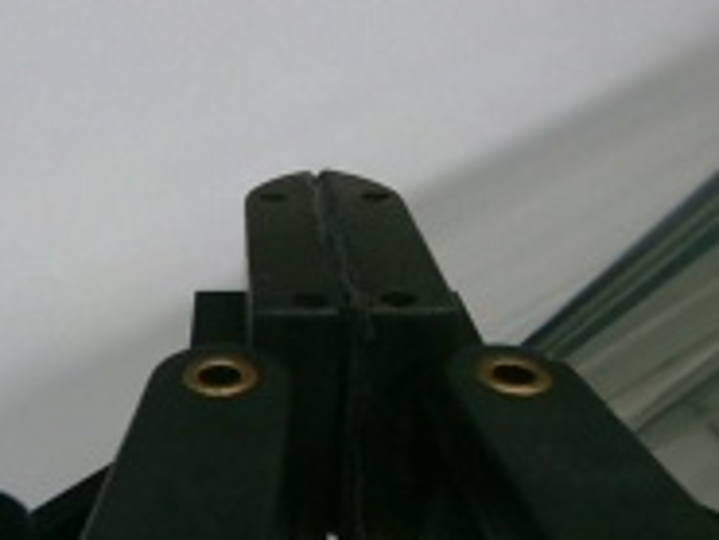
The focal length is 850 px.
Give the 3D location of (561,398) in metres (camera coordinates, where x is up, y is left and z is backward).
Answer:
(-0.012, -0.018, -0.078)

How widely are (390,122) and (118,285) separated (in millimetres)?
89

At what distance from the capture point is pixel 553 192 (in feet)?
0.766

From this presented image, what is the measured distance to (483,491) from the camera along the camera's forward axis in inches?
2.82

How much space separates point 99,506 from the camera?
0.198 feet

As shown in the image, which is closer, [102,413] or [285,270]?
[285,270]

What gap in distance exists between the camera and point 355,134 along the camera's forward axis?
229 millimetres

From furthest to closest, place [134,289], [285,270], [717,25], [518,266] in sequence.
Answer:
[717,25]
[518,266]
[134,289]
[285,270]

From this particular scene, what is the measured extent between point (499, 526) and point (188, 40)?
19.5 centimetres

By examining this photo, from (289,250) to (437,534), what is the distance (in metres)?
0.035

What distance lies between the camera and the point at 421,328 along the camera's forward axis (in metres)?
0.087

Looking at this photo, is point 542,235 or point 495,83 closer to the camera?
point 542,235

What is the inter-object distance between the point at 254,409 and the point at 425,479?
23 millimetres

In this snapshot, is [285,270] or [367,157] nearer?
[285,270]

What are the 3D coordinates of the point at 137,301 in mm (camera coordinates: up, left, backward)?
(-7, 51, -189)

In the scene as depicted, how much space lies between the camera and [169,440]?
0.069 m

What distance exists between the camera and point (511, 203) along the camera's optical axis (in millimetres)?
228

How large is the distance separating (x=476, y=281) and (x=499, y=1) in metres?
0.106

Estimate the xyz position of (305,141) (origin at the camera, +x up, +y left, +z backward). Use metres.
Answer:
(0.034, 0.015, -0.224)

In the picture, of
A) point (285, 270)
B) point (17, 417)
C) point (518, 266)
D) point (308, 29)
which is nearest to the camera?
point (285, 270)

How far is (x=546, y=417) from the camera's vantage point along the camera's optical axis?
0.075m

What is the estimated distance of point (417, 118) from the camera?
237 mm

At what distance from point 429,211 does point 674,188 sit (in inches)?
2.86
